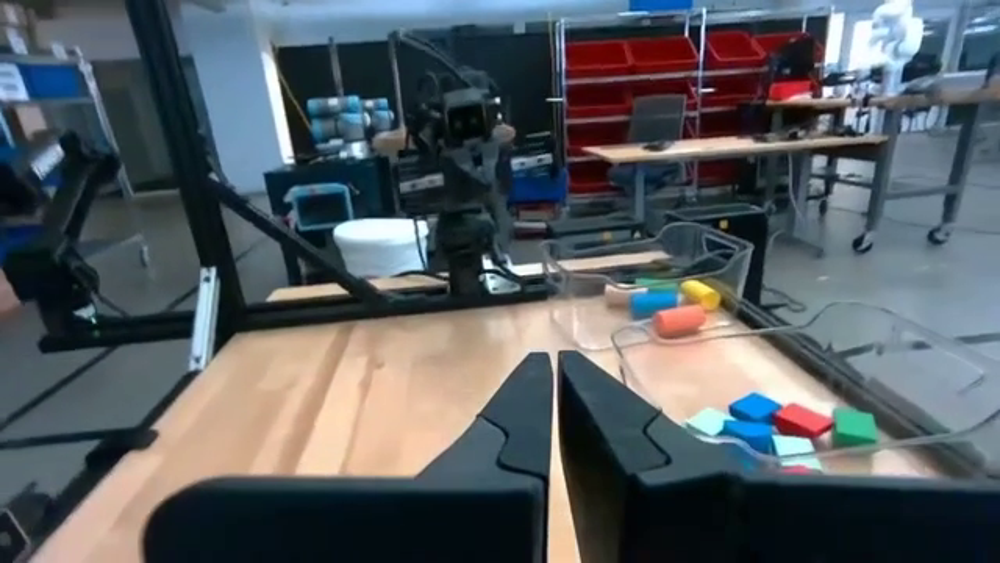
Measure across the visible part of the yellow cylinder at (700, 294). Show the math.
Physical size ≈ 5.8 cm
Endpoints: (682, 285), (720, 304)
Size in pixels = √((720 − 682)² + (304 − 285)²) = 42 px
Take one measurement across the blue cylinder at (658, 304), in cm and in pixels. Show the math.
Physical size ≈ 6.6 cm
Endpoints: (630, 307), (678, 303)
Size in pixels = √((678 − 630)² + (307 − 303)²) = 48 px
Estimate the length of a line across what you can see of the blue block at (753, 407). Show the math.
Physical size ≈ 4.5 cm
Endpoints: (730, 407), (780, 407)
Size in pixels = 780 − 730 = 50 px
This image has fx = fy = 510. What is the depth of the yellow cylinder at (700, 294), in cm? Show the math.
Depth = focal length × physical size ÷ size in pixels = 510 × 5.8 ÷ 42 = 70.4 cm
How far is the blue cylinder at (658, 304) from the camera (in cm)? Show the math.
Depth = focal length × physical size ÷ size in pixels = 510 × 6.6 ÷ 48 = 70.1 cm
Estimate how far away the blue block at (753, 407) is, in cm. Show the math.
Depth = focal length × physical size ÷ size in pixels = 510 × 4.5 ÷ 50 = 45.9 cm
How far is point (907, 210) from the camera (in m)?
3.808
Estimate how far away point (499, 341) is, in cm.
68.3
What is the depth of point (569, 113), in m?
3.773
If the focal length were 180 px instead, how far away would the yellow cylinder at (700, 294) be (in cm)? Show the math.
Depth = focal length × physical size ÷ size in pixels = 180 × 5.8 ÷ 42 = 24.9 cm
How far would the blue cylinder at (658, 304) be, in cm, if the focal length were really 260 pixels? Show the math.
Depth = focal length × physical size ÷ size in pixels = 260 × 6.6 ÷ 48 = 35.8 cm
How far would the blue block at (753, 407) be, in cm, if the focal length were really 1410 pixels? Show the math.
Depth = focal length × physical size ÷ size in pixels = 1410 × 4.5 ÷ 50 = 126.9 cm
